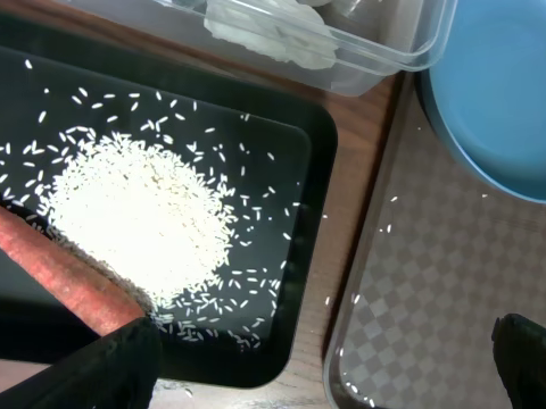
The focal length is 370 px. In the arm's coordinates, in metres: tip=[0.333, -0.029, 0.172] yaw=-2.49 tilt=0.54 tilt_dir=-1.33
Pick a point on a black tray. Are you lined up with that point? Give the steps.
Black tray: pixel (17, 325)
Where the gripper would land: (265, 258)
Offset right in the picture ≈ -0.156 m
Offset up in the picture ≈ -0.042 m
Picture right, in the arm's axes = (cos(yaw), sin(yaw)) = (cos(-2.49), sin(-2.49)) = (-0.795, -0.606)
Picture up, in the arm's axes = (-sin(yaw), cos(yaw)) = (0.606, -0.795)
Move = offset right * picture right + offset up * picture up = -0.156 * (-0.795, -0.606) + (-0.042) * (0.606, -0.795) = (0.099, 0.128) m
New position = tip + move = (0.333, -0.029) + (0.099, 0.128) = (0.432, 0.099) m
Length of the move = sqrt(0.099^2 + 0.128^2) = 0.162 m
Lined up (within 0.02 m)? 0.162 >= 0.02, so no
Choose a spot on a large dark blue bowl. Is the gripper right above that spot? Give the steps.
Large dark blue bowl: pixel (543, 83)
Where the gripper would land: (265, 258)
Offset right in the picture ≈ 0.235 m
Offset up in the picture ≈ 0.149 m
Picture right, in the arm's axes = (cos(yaw), sin(yaw)) = (cos(-2.49), sin(-2.49)) = (-0.795, -0.606)
Picture up, in the arm's axes = (-sin(yaw), cos(yaw)) = (0.606, -0.795)
Move = offset right * picture right + offset up * picture up = 0.235 * (-0.795, -0.606) + 0.149 * (0.606, -0.795) = (-0.097, -0.261) m
New position = tip + move = (0.333, -0.029) + (-0.097, -0.261) = (0.236, -0.290) m
Length of the move = sqrt((-0.097)^2 + (-0.261)^2) = 0.278 m
Lined up (within 0.02 m)? 0.278 >= 0.02, so no
